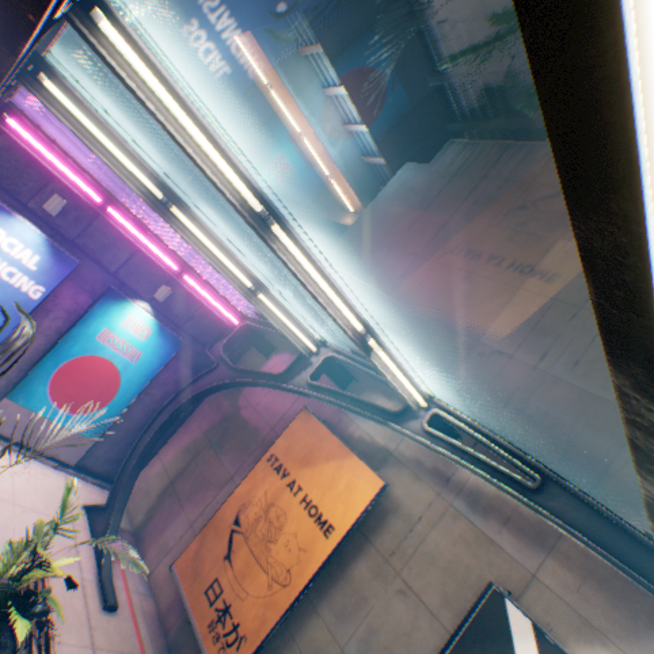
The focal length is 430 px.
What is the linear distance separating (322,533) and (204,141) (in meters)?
6.97

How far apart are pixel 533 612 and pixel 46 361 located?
35.0 feet

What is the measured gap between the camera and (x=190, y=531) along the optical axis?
10.7 meters

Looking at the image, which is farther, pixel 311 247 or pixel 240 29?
pixel 311 247

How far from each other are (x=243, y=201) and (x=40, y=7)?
2342 millimetres

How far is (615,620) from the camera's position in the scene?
644cm

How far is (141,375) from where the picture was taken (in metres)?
11.6

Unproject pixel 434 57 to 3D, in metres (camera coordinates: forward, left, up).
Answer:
(12.26, -3.07, 7.81)

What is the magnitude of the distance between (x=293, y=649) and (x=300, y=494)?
250 cm

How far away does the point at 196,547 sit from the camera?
30.6 ft

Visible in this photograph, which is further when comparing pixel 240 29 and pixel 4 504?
pixel 240 29

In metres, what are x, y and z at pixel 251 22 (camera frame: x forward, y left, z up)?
(12.28, 2.31, 9.25)

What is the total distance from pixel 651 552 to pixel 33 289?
37.4 feet

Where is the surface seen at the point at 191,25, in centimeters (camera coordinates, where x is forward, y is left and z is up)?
(1468, 498, 1110)

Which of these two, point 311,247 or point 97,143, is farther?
point 311,247

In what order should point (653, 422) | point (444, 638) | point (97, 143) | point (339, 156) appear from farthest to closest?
point (339, 156) → point (444, 638) → point (97, 143) → point (653, 422)

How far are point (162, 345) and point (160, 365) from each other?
614 millimetres

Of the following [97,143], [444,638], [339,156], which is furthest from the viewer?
[339,156]

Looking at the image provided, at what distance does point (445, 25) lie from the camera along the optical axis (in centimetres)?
1136

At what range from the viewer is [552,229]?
1029 cm

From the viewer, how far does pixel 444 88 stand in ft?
43.3

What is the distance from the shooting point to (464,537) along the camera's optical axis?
307 inches

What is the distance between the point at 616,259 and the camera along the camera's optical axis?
1.33 meters
